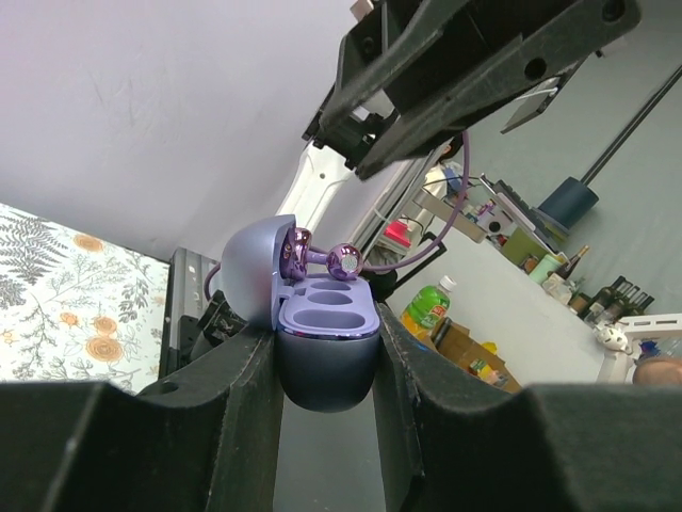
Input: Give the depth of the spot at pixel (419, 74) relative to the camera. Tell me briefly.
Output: In this image, the depth of the spot at pixel (419, 74) is roughly 19.9 cm.
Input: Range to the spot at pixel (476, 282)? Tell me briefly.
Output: The estimated depth of the spot at pixel (476, 282) from the camera is 251.2 cm.
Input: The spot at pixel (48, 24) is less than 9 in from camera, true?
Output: no
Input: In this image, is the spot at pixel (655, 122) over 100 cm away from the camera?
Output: yes
